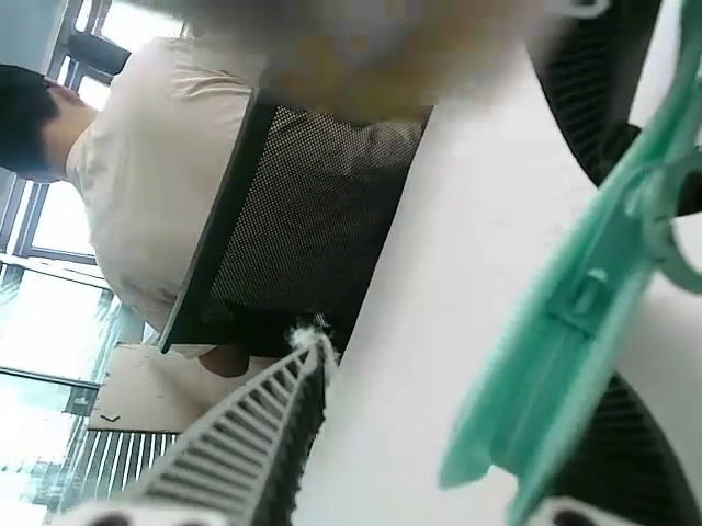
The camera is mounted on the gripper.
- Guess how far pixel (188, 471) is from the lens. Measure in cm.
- 8.5cm
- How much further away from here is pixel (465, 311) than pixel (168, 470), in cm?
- 26.6cm
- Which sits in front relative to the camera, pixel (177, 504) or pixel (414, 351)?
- pixel (177, 504)
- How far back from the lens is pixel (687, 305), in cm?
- 22.1cm
